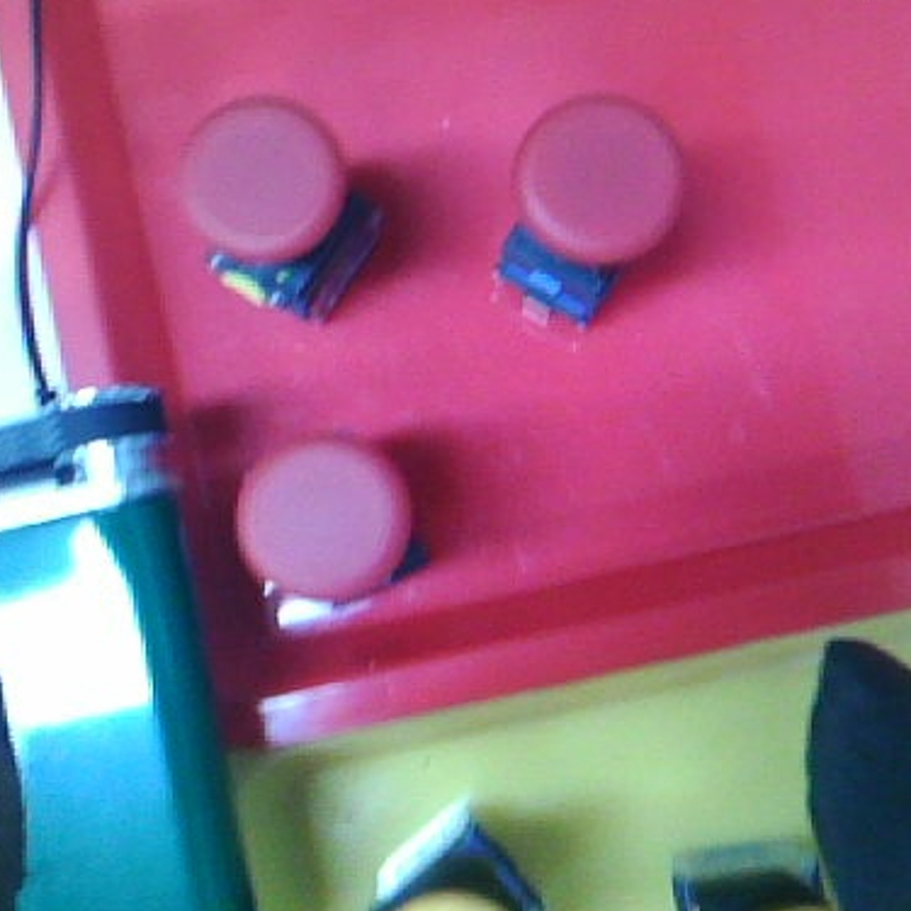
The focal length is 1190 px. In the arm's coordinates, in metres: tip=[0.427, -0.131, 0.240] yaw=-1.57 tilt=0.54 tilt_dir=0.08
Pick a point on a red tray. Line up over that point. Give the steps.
Red tray: at (887, 382)
Spot straight below the gripper: (465, 680)
Offset right in the picture ~ 0.118 m
Offset up in the picture ~ 0.078 m
Picture right, in the arm's axes = (cos(yaw), sin(yaw)) = (cos(-1.57), sin(-1.57)) = (0.001, -1.000)
Picture up, in the arm's axes = (-sin(yaw), cos(yaw)) = (1.000, 0.001)
Move = offset right * picture right + offset up * picture up = 0.118 * (0.001, -1.000) + 0.078 * (1.000, 0.001) = (0.078, -0.118) m
Goal = tip + move = (0.427, -0.131) + (0.078, -0.118) = (0.505, -0.249) m
Length of the move = sqrt(0.078**2 + (-0.118)**2) = 0.141 m
Already lined up (within 0.02 m)? 0.141 >= 0.02, so no
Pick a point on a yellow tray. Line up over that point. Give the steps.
Yellow tray: at (608, 776)
Spot straight below the gripper: (465, 680)
Offset right in the picture ~ 0.037 m
Offset up in the picture ~ -0.026 m
Picture right, in the arm's axes = (cos(yaw), sin(yaw)) = (cos(-1.57), sin(-1.57)) = (0.001, -1.000)
Picture up, in the arm's axes = (-sin(yaw), cos(yaw)) = (1.000, 0.001)
Move = offset right * picture right + offset up * picture up = 0.037 * (0.001, -1.000) + (-0.026) * (1.000, 0.001) = (-0.026, -0.037) m
Goal = tip + move = (0.427, -0.131) + (-0.026, -0.037) = (0.401, -0.168) m
Length of the move = sqrt((-0.026)**2 + (-0.037)**2) = 0.045 m
Already lined up (within 0.02 m)? 0.045 >= 0.02, so no
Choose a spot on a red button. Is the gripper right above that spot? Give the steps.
Red button: at (261, 159)
Spot straight below the gripper: (465, 680)
Offset right in the picture ~ -0.041 m
Offset up in the picture ~ 0.117 m
Picture right, in the arm's axes = (cos(yaw), sin(yaw)) = (cos(-1.57), sin(-1.57)) = (0.001, -1.000)
Picture up, in the arm's axes = (-sin(yaw), cos(yaw)) = (1.000, 0.001)
Move = offset right * picture right + offset up * picture up = -0.041 * (0.001, -1.000) + 0.117 * (1.000, 0.001) = (0.117, 0.041) m
Goal = tip + move = (0.427, -0.131) + (0.117, 0.041) = (0.544, -0.090) m
Length of the move = sqrt(0.117**2 + 0.041**2) = 0.124 m
Lined up (within 0.02 m)? 0.124 >= 0.02, so no
